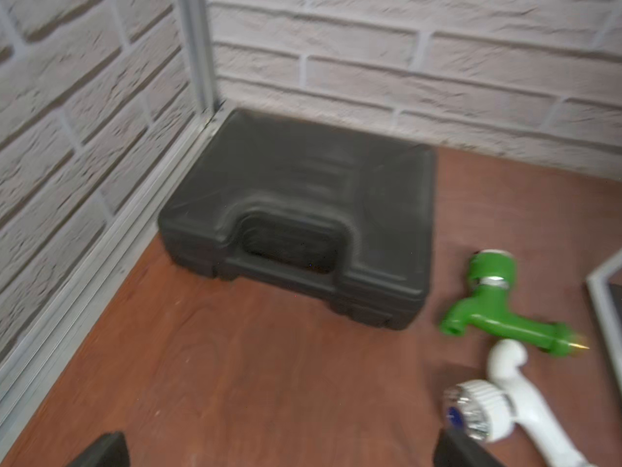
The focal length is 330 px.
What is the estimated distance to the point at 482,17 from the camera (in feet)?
1.31

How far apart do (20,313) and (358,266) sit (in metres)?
0.32

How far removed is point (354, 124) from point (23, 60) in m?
0.39

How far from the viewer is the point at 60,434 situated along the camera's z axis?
217 millimetres

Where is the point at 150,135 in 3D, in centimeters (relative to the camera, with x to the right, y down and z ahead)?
(-21.4, -12.1, 42.5)

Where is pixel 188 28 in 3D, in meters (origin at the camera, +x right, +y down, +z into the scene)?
(-0.167, -0.259, 0.446)

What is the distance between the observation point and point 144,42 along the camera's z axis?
380mm

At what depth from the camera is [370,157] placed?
327 millimetres

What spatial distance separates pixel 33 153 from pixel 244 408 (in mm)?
269

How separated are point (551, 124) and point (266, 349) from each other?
446 millimetres

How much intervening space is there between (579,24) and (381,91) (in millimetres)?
210

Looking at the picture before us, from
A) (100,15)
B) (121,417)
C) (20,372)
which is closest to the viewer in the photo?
(121,417)

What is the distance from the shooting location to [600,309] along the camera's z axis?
31.7 cm

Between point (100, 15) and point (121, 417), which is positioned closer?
point (121, 417)

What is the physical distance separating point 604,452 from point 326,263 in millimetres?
241

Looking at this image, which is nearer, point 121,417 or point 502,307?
point 121,417

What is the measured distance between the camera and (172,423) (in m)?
0.23

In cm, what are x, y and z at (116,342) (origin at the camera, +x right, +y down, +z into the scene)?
(-16.6, 8.6, 26.1)

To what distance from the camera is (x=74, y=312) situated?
315mm

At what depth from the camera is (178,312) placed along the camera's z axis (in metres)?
0.28

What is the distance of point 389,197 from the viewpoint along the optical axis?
0.30 m

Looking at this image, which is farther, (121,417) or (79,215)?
(79,215)

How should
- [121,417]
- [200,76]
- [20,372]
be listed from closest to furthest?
1. [121,417]
2. [20,372]
3. [200,76]
